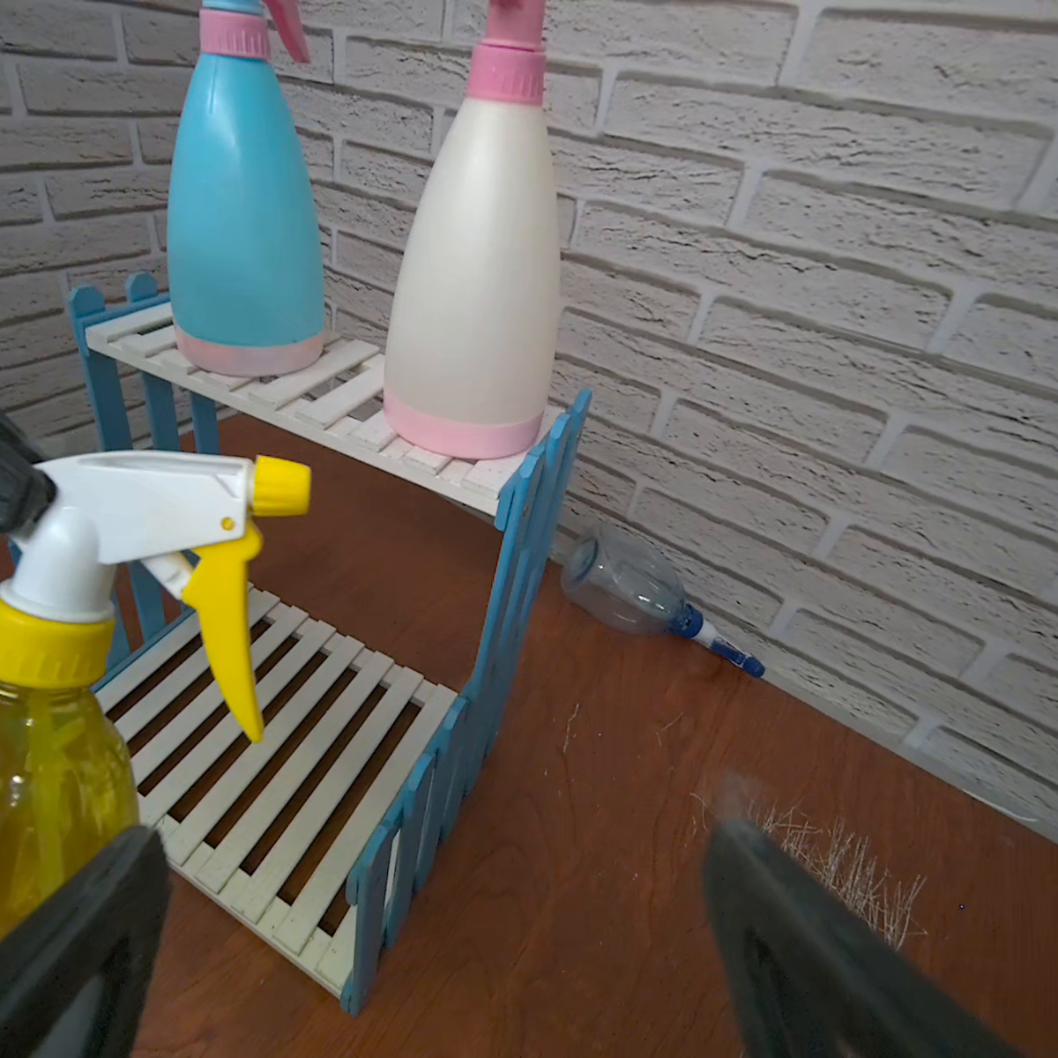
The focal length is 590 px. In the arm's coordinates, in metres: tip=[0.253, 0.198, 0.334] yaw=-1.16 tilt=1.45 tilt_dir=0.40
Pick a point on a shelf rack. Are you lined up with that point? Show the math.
Shelf rack: pixel (414, 813)
Going straight down, the gripper lands: below the image
Error right in the image: about 0.004 m
Error up in the image: about 0.127 m
Image right, in the arm's axes = (cos(yaw), sin(yaw)) = (cos(-1.16), sin(-1.16)) = (0.399, -0.917)
Image up, in the arm's axes = (-sin(yaw), cos(yaw)) = (0.917, 0.399)
Move = error right * image right + error up * image up = 0.004 * (0.399, -0.917) + 0.127 * (0.917, 0.399) = (0.118, 0.047) m
Target = tip + move = (0.253, 0.198) + (0.118, 0.047) = (0.371, 0.245) m
Distance to move = sqrt(0.118^2 + 0.047^2) = 0.127 m
Lined up (within 0.02 m)? 0.127 >= 0.02, so no
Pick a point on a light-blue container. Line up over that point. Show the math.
Light-blue container: pixel (244, 258)
Going straight down, the gripper lands: below the image
Error right in the image: about -0.105 m
Error up in the image: about 0.268 m
Image right, in the arm's axes = (cos(yaw), sin(yaw)) = (cos(-1.16), sin(-1.16)) = (0.399, -0.917)
Image up, in the arm's axes = (-sin(yaw), cos(yaw)) = (0.917, 0.399)
Move = error right * image right + error up * image up = -0.105 * (0.399, -0.917) + 0.268 * (0.917, 0.399) = (0.204, 0.203) m
Target = tip + move = (0.253, 0.198) + (0.204, 0.203) = (0.457, 0.401) m
Distance to move = sqrt(0.204^2 + 0.203^2) = 0.288 m
Lined up already (within 0.02 m)? 0.288 >= 0.02, so no
